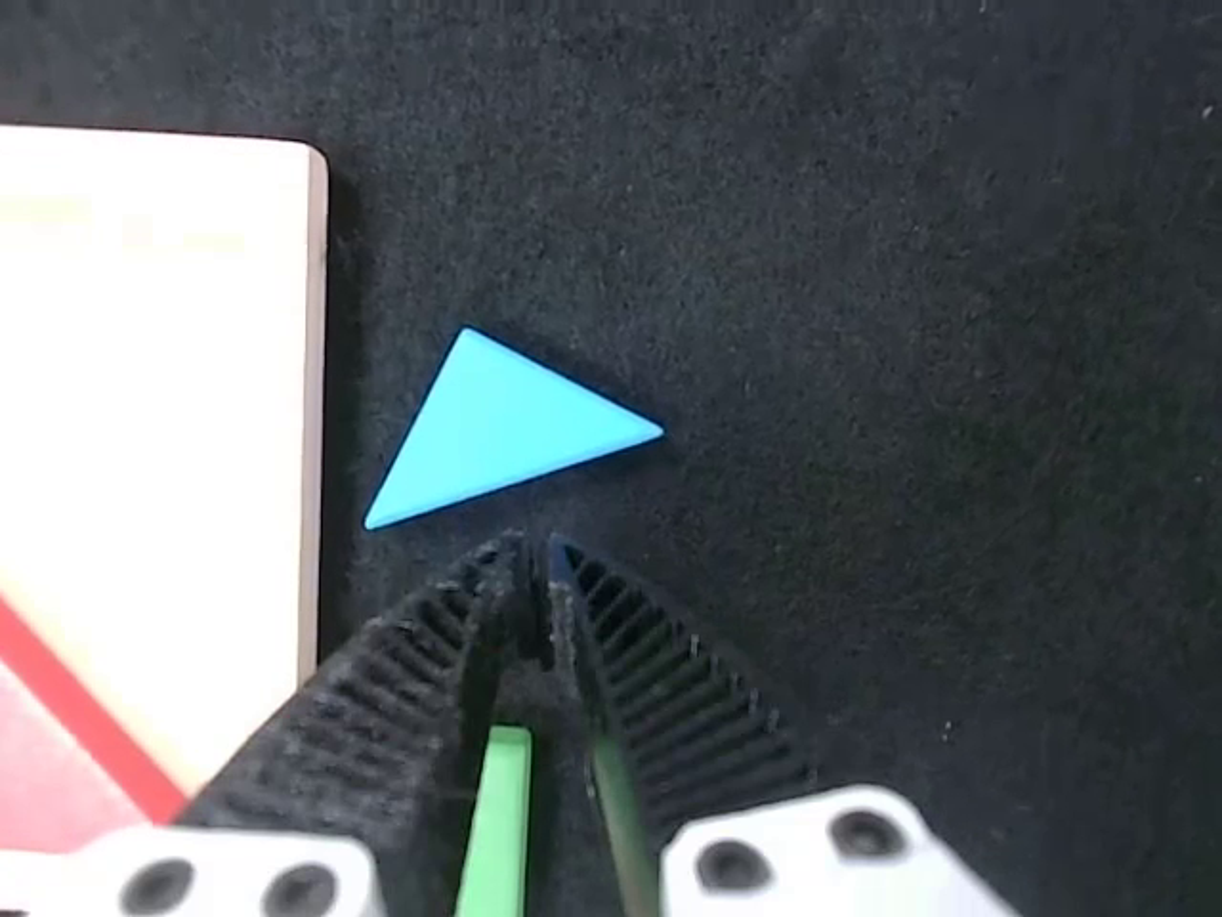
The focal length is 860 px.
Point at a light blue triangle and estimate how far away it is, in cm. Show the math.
Pixel: (501, 446)
Edges: (465, 328), (516, 484)
Apparent size = √((516 - 465)² + (484 - 328)²) = 164 px
Real size ≈ 2.5 cm
Depth = focal length × real size / apparent size = 860 × 2.5 / 164 = 13.1 cm
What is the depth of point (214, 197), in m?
0.133
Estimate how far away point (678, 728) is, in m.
0.095
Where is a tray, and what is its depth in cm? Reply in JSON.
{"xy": [174, 383], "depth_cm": 13.7}
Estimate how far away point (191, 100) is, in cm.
13.5
